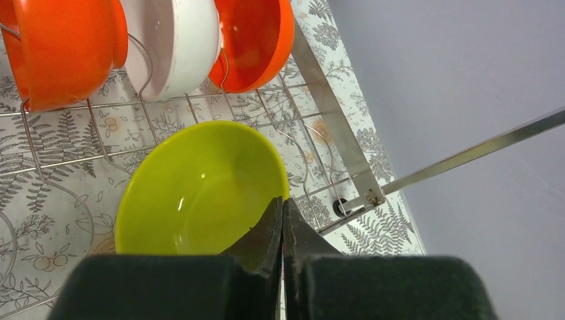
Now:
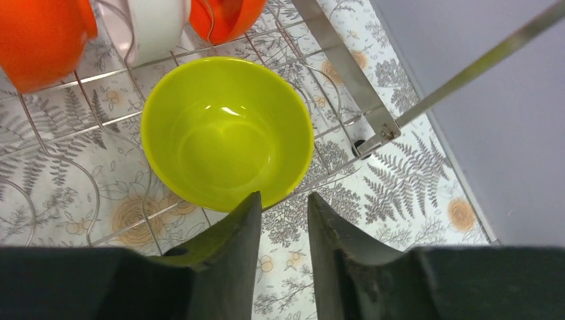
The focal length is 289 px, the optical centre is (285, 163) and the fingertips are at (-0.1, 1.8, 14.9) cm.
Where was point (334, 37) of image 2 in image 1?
[333, 103]
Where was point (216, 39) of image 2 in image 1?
[230, 88]
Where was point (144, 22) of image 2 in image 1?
[181, 69]
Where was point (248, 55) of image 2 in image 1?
[248, 104]
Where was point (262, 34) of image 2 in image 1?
[264, 87]
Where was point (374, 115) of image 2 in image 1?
[361, 178]
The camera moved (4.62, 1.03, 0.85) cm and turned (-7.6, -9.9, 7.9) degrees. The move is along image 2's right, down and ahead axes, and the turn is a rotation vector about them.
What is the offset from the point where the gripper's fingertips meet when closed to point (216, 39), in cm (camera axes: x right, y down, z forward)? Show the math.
Same point in image 1: (230, 88)
Lens distortion: small
Without the rotation = (230, 88) rotated by (7.6, 9.9, -7.9) degrees = (267, 53)
Parallax in x = 267 − 216 = 51 px
Pixels from centre = 267 − 285 = -18 px
Depth = (focal length × move right − pixels from centre × move ahead) ÷ parallax = (289 × 4.62 − (-18) × 0.85) ÷ 51 = (1335.18 − (-15.3)) ÷ 51 = 1350.48 ÷ 51 = 26.5 cm
Right of the camera = (x − centre x) × depth ÷ focal length = (216 − 285) × 26.5 ÷ 289 = -6.3 cm
Down from the camera = (y − centre y) × depth ÷ focal length = (39 − 163) × 26.5 ÷ 289 = -11.4 cm
From the fingertips = (right, down, depth) − fingertips = (-6.3, -11.4, 26.5) − (-0.1, 1.8, 14.9) = (-6.2, -13.2, 11.6) cm
Would the fingertips close on that exact spot? no
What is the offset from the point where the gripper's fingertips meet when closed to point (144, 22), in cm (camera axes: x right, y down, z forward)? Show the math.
Same point in image 1: (181, 69)
Lens distortion: small
Without the rotation = (181, 69) rotated by (7.6, 9.9, -7.9) degrees = (217, 43)
Parallax in x = 217 − 144 = 73 px
Pixels from centre = 217 − 285 = -68 px
Depth = (focal length × move right − pixels from centre × move ahead) ÷ parallax = (289 × 4.62 − (-68) × 0.85) ÷ 73 = (1335.18 − (-57.8)) ÷ 73 = 1392.98 ÷ 73 = 19.1 cm
Right of the camera ≈ -9.5 cm
Down from the camera ≈ -9.5 cm
From the fingertips = (right, down, depth) − fingertips = (-9.5, -9.5, 19.1) − (-0.1, 1.8, 14.9) = (-9.4, -11.3, 4.2) cm
Would the fingertips close on that exact spot? no
